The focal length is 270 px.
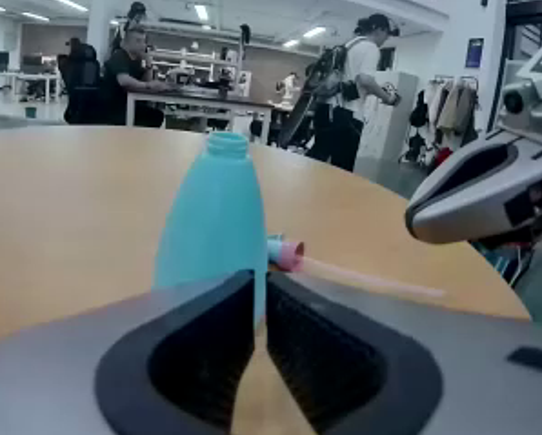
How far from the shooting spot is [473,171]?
0.170 metres

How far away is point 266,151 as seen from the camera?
2.558 feet

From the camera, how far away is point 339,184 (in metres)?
0.594

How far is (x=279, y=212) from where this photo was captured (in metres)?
0.422

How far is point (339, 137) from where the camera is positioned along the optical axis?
1.828 meters

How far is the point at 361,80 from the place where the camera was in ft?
4.931

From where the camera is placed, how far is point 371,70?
1503 mm

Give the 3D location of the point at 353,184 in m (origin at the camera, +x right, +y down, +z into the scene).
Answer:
(0.185, -0.068, 0.604)

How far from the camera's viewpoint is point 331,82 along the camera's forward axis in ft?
5.362

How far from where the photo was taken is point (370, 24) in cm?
149.4
